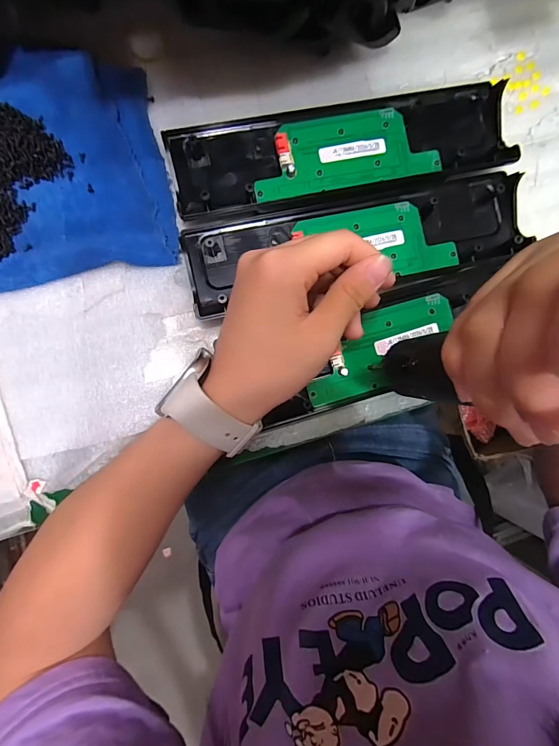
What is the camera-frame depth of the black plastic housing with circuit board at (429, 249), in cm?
25.7
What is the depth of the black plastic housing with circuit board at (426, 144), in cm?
25.7
